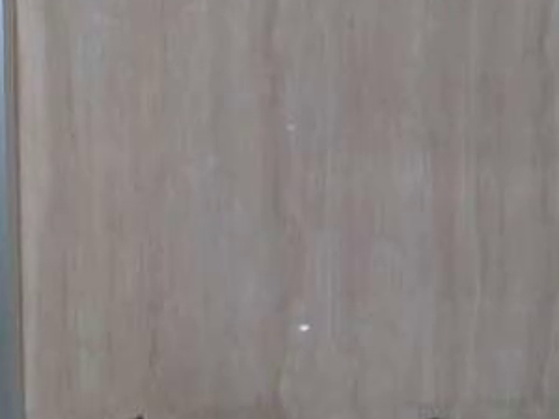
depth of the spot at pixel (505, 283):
91 centimeters.
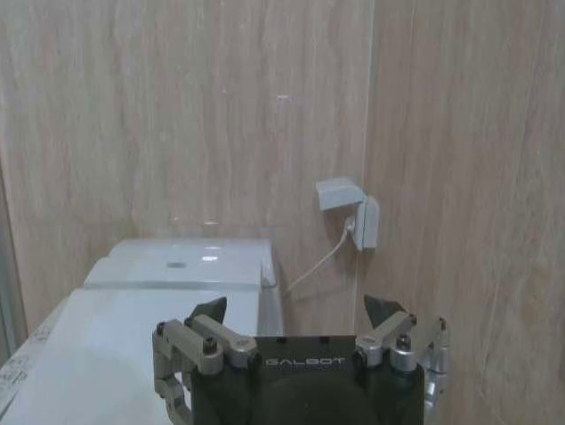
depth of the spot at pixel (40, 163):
86 centimeters.
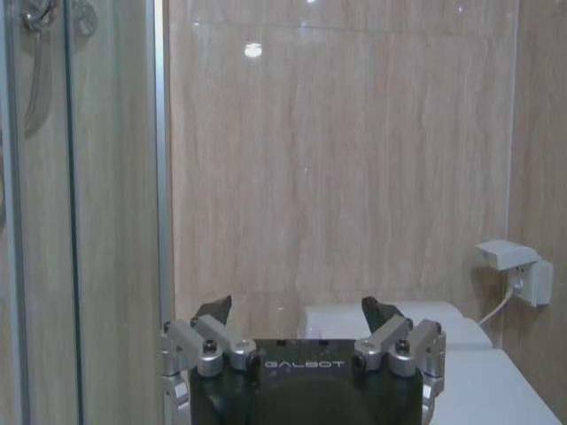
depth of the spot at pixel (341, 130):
88 centimeters.
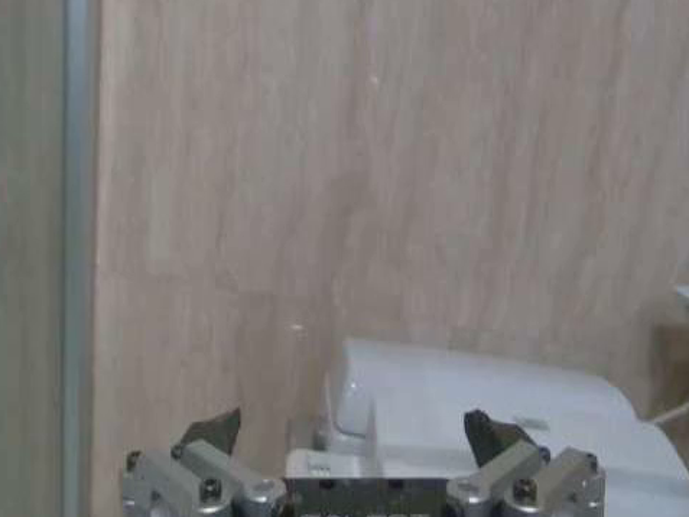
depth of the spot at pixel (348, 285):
76 centimeters.
